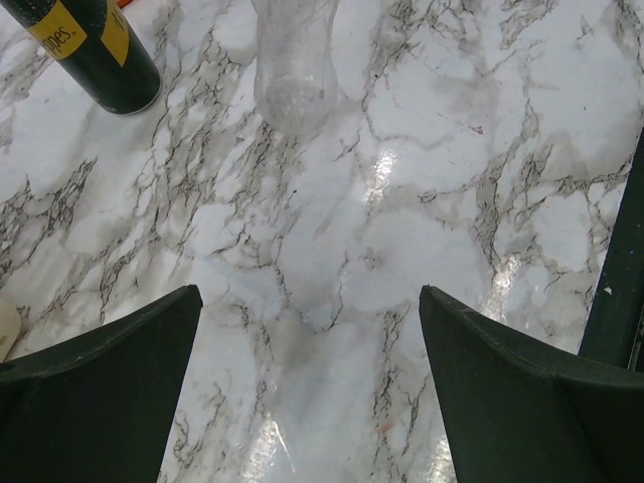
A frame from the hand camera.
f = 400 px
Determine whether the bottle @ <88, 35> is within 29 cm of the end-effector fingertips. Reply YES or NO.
YES
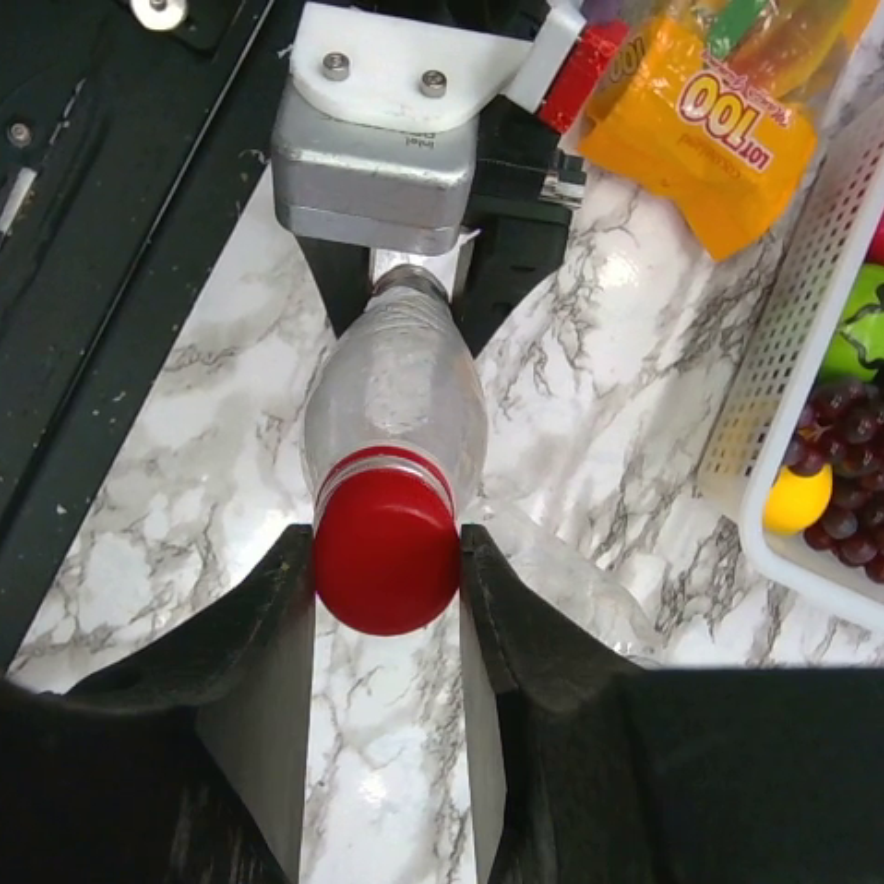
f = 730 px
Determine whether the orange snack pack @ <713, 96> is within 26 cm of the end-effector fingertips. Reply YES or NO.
NO
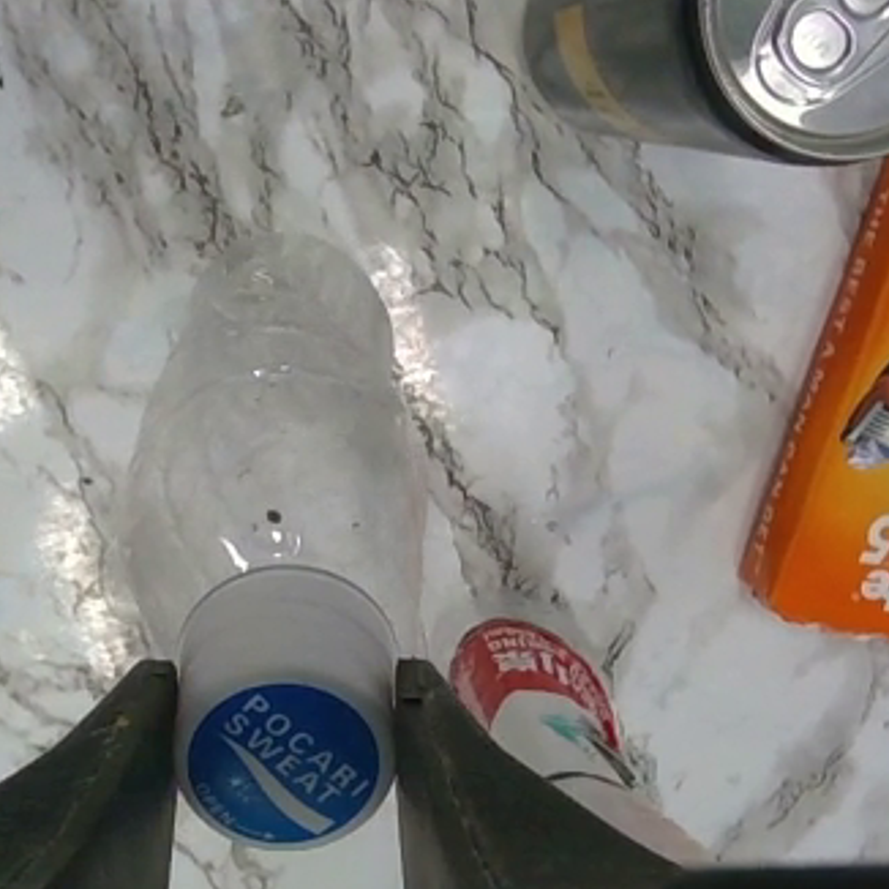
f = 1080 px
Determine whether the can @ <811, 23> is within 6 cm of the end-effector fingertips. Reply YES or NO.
NO
